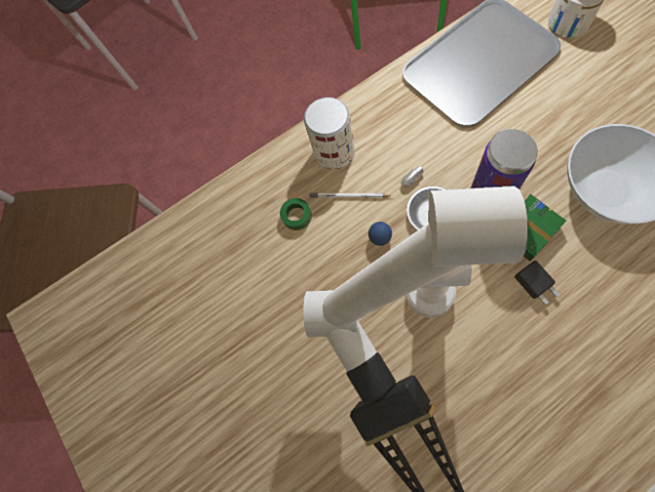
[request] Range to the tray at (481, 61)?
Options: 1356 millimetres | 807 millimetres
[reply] 807 millimetres
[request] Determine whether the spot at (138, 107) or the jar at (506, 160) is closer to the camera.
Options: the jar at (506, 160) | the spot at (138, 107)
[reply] the jar at (506, 160)
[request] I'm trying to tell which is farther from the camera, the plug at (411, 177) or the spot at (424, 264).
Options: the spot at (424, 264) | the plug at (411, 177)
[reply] the plug at (411, 177)
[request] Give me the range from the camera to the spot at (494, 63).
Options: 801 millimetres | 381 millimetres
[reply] 801 millimetres
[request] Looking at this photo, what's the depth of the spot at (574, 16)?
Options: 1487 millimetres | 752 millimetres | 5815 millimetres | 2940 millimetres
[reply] 752 millimetres
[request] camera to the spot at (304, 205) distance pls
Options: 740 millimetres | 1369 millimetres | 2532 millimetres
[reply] 740 millimetres
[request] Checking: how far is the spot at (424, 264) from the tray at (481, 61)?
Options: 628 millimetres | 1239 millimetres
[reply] 628 millimetres
